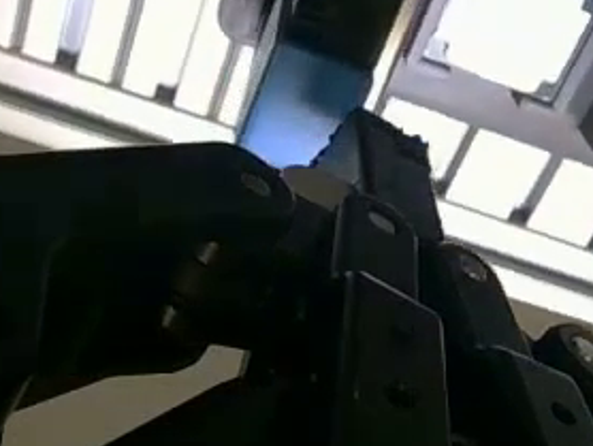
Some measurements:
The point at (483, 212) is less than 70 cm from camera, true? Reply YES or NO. YES.
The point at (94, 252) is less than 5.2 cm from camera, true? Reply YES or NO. NO.
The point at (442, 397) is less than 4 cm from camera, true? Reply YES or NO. NO.
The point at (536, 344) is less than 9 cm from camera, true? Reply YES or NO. NO.
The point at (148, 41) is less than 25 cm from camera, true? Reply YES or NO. NO.
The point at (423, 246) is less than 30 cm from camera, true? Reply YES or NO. YES.
